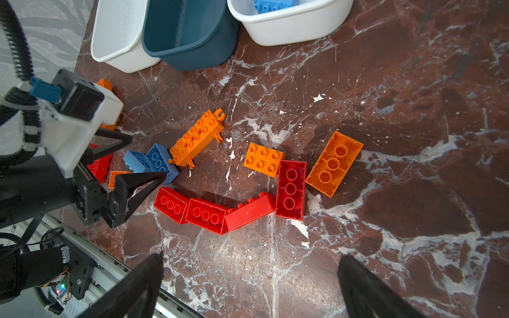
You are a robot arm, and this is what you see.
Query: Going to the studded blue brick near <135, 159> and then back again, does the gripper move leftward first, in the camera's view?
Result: Yes
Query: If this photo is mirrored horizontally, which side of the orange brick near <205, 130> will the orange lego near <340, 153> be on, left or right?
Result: Left
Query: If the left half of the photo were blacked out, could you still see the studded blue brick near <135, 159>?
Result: No
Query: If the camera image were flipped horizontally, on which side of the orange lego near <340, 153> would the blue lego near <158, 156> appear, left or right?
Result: Right
